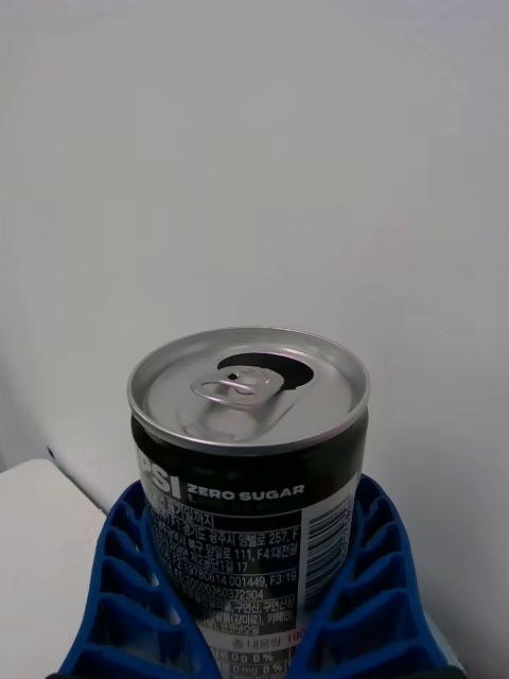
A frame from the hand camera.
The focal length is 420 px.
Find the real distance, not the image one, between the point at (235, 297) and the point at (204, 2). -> Approximately 5.7 inches
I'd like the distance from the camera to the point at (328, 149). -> Approximately 6.9 inches
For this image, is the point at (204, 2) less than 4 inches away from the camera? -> No
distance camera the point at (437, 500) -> Approximately 7.7 inches
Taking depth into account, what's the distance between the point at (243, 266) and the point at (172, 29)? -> Approximately 5.0 inches
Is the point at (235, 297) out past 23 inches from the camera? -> No
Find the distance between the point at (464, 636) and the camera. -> Approximately 8.4 inches
